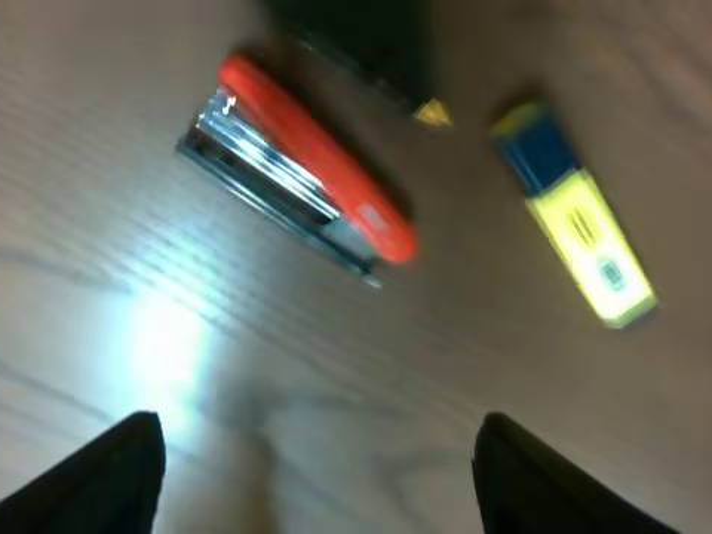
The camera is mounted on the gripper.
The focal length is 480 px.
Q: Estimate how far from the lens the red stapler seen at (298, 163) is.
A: 18.1 cm
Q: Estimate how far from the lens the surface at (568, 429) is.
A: 26.9 cm
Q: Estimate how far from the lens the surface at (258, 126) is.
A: 17.7 cm
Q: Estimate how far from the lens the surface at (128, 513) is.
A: 7.8 cm
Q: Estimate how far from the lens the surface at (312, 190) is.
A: 18.7 cm
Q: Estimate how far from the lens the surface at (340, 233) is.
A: 19.4 cm
